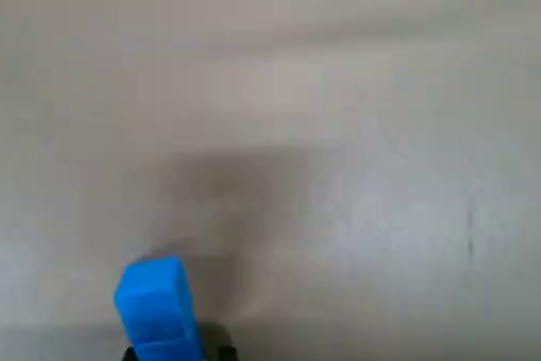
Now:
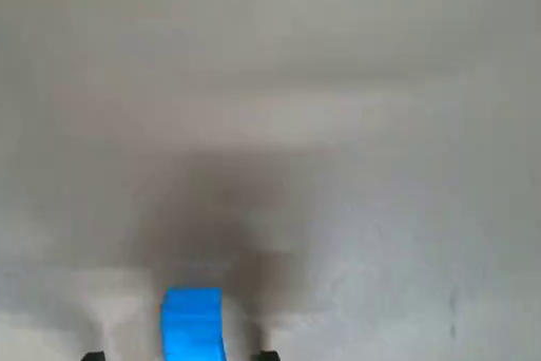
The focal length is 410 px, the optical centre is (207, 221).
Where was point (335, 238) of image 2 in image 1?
[330, 121]
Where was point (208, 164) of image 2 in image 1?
[176, 36]
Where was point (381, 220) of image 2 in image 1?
[384, 96]
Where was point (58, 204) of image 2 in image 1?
[10, 96]
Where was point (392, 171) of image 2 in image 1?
[399, 33]
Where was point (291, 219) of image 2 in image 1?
[277, 100]
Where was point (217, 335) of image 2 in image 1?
moved
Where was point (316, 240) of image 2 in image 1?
[308, 125]
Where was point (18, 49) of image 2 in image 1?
out of view
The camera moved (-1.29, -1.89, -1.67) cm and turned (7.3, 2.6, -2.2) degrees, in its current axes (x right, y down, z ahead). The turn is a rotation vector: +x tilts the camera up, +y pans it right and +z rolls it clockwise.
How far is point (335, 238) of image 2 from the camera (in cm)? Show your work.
In image 1: (330, 121)
Lens distortion: small
With the camera's turn undone = (330, 121) rotated by (-7.3, -2.6, 2.2) degrees = (310, 180)
Disparity in y = 180 - 238 = -58 px
Pixels from centre = 180 - 221 = -41 px
Depth = (focal length · move down - pixels from centre · move ahead) / disparity = (410 · (-1.89) - (-41) · (-1.67)) / (-58) = (-774.9 - 68.47) / (-58) = -843.37 / (-58) = 14.5 cm
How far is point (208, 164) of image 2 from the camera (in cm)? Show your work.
In image 1: (176, 36)
Lens distortion: small
With the camera's turn undone = (176, 36) rotated by (-7.3, -2.6, 2.2) degrees = (165, 94)
Disparity in y = 94 - 164 = -70 px
Pixels from centre = 94 - 221 = -127 px
Depth = (focal length · move down - pixels from centre · move ahead) / disparity = (410 · (-1.89) - (-127) · (-1.67)) / (-70) = (-774.9 - 212.09) / (-70) = -986.99 / (-70) = 14.1 cm
